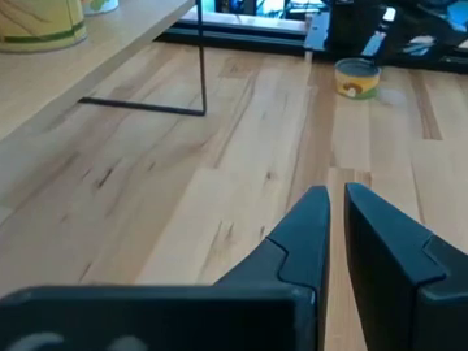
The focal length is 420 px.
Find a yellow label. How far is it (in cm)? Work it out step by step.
Position in the image: (359, 82)
Edges: (335, 83), (374, 88)
Size in the image = √((374 - 335)² + (88 - 83)²) = 39 px
Actual size ≈ 5.3 cm
Distance from the camera = focal length × actual size / size in the image = 420 × 5.3 / 39 = 57.1 cm
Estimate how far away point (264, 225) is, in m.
0.366
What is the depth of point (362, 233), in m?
0.084
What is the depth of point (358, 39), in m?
0.671
